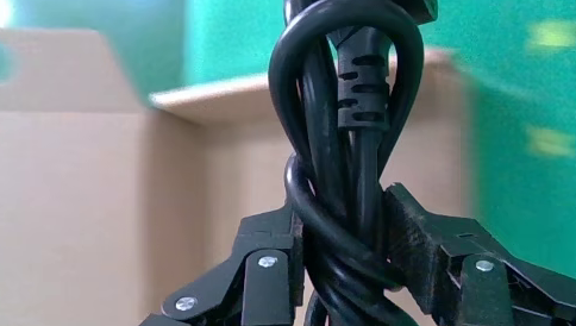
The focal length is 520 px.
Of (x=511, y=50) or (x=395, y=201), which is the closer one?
(x=395, y=201)

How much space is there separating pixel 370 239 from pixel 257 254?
0.115 ft

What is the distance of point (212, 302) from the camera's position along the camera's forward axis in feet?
0.35

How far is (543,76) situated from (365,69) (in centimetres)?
12.4

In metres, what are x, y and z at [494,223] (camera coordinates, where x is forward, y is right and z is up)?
(0.223, 0.092, -0.027)

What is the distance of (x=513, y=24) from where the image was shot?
8.87 inches

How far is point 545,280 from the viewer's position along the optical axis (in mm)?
108

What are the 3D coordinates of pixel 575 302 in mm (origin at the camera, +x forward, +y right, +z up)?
(100, 59, -28)

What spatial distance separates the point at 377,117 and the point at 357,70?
13mm

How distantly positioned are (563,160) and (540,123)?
1.8 cm

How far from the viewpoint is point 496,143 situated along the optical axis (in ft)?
0.74

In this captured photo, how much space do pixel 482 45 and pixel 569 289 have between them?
0.15 m

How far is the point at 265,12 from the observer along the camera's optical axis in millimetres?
304

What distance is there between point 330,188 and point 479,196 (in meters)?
0.12

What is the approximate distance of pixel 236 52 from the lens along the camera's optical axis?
31.5 centimetres

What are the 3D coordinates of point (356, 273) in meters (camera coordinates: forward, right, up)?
(0.134, 0.018, -0.029)

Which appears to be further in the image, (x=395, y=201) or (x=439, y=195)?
(x=439, y=195)

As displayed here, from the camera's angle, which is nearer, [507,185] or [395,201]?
[395,201]

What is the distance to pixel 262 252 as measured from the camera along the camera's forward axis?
12.0cm

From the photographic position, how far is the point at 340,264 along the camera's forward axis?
13.5cm

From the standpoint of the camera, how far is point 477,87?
0.764 feet
